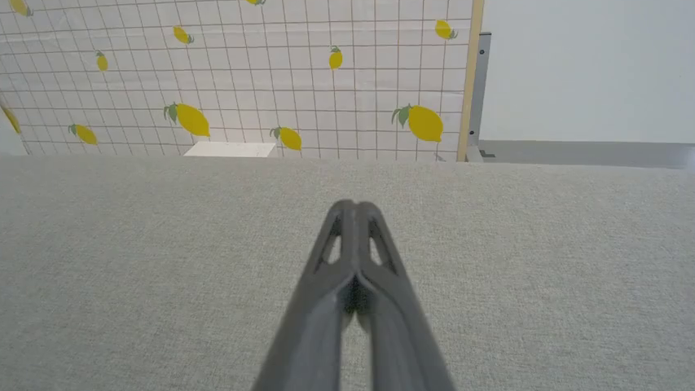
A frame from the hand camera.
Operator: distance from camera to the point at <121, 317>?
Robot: 27.5 cm
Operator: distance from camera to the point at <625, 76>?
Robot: 97.7 cm
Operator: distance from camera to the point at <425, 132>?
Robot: 95.2 cm
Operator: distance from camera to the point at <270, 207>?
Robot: 38.0 cm
